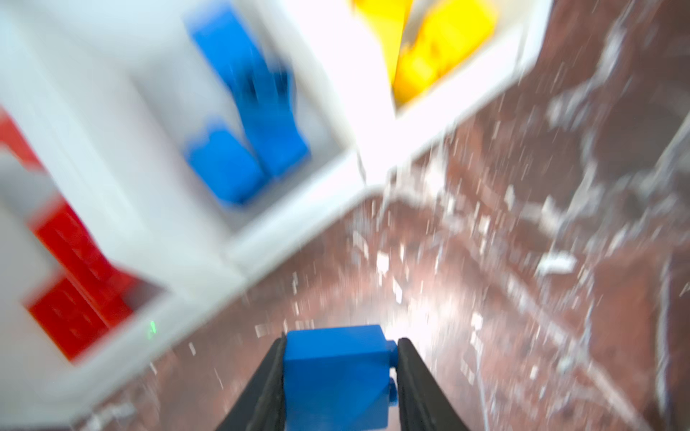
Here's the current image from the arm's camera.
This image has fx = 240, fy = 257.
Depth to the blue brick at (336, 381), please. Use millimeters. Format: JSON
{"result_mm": 82}
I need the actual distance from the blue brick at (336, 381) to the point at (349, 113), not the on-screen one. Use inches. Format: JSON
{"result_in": 4.0}
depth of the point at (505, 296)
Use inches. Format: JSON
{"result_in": 7.2}
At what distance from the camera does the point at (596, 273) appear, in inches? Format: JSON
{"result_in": 7.3}
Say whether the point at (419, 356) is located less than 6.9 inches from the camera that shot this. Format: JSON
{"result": true}
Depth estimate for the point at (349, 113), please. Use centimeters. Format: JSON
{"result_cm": 11.3}
